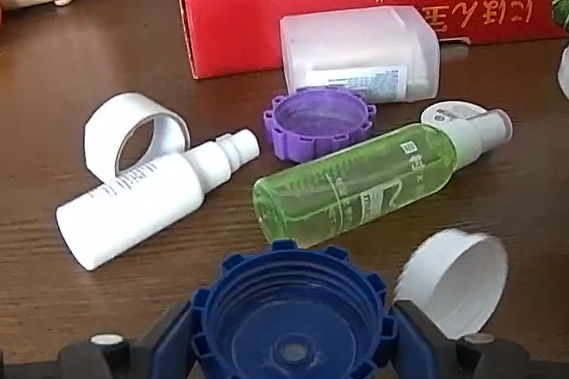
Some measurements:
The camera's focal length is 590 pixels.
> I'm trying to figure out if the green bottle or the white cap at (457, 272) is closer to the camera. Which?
The white cap
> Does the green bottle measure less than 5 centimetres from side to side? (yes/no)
Yes
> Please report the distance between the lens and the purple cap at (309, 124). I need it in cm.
28.4 centimetres
